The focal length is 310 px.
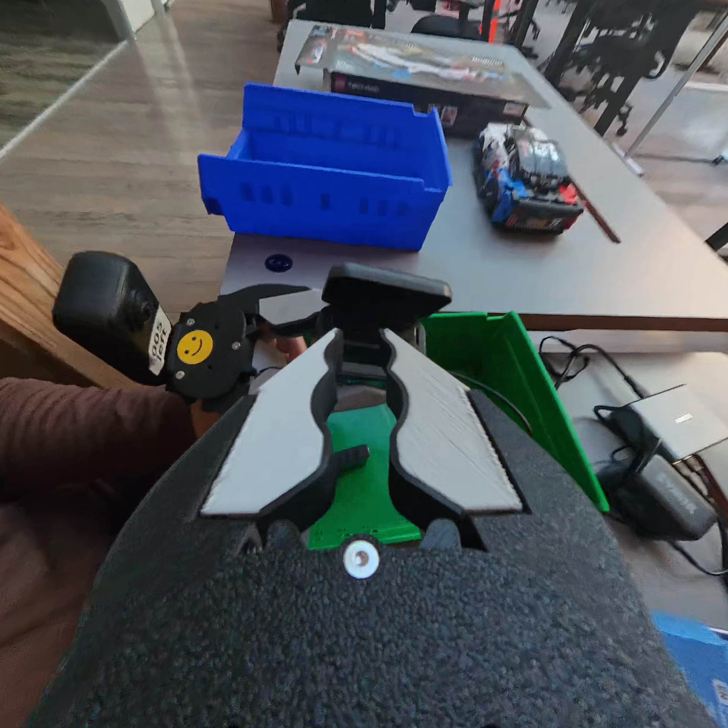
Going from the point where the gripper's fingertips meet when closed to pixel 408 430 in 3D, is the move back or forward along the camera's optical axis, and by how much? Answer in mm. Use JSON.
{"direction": "back", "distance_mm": 70}

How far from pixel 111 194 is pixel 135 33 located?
2757mm

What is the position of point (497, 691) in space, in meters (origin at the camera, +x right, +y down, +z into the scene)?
(0.017, 0.041, 0.039)

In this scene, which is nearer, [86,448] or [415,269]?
[86,448]

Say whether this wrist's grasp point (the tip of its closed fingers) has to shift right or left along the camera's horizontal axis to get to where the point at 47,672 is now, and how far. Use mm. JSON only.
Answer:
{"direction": "left", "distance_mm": 245}

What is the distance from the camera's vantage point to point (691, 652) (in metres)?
0.16

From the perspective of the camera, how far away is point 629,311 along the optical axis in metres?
0.41

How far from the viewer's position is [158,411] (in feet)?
0.93

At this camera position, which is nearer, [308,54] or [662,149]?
[308,54]

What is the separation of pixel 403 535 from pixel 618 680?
0.21 m

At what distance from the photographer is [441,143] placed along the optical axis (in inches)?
15.68

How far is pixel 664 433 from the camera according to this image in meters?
0.36

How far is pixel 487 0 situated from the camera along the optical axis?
1856 millimetres

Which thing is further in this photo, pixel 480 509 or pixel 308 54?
pixel 308 54

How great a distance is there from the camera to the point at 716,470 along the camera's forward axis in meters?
0.38

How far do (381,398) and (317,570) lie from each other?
0.16m

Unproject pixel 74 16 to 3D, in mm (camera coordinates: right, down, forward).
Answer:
(-2595, -3111, 2738)

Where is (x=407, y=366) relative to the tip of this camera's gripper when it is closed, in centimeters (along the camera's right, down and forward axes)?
(1.6, 1.5, -4.4)

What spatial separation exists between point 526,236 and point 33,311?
2.665 ft

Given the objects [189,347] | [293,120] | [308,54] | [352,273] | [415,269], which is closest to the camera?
[352,273]

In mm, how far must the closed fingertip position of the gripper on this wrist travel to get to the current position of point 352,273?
37

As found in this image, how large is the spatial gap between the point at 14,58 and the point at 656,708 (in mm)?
4397

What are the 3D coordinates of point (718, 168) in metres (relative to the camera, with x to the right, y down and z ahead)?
(2.785, -1.536, 2.401)

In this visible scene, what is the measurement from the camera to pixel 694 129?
2.79 metres

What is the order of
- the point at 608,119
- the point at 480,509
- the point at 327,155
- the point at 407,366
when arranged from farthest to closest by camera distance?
the point at 608,119, the point at 327,155, the point at 407,366, the point at 480,509

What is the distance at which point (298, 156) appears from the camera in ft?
1.65

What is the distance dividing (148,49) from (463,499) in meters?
4.42
